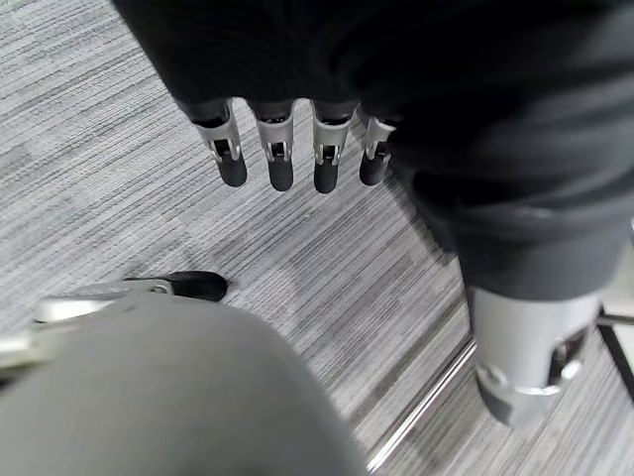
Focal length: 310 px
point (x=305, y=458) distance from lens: 127 millimetres
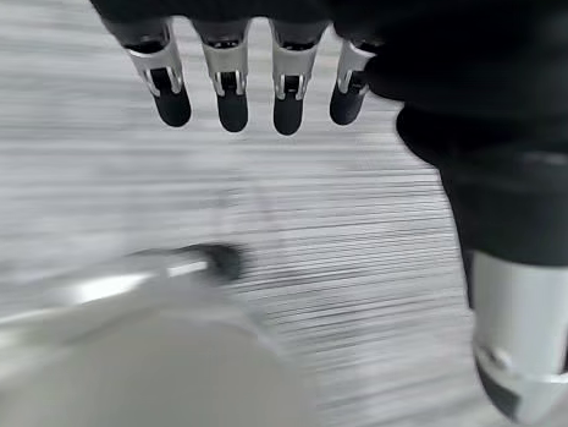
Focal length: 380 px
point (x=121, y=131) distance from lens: 594 millimetres
